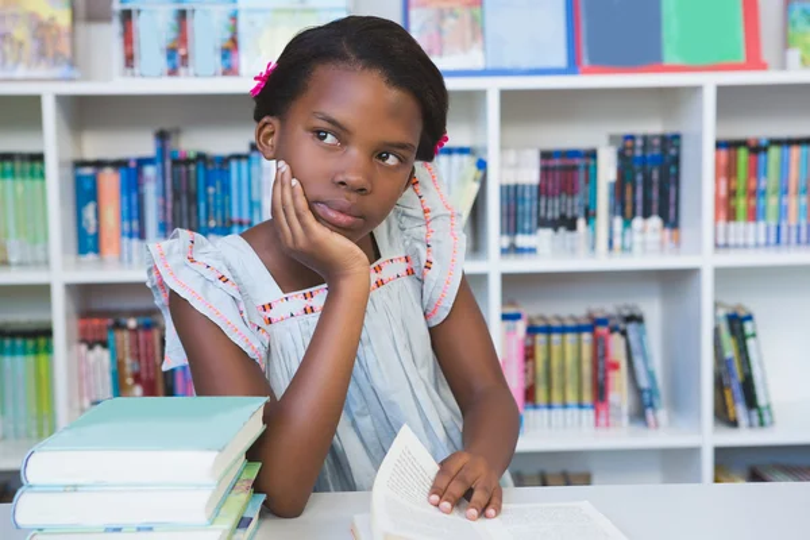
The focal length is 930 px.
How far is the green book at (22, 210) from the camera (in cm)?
222.1
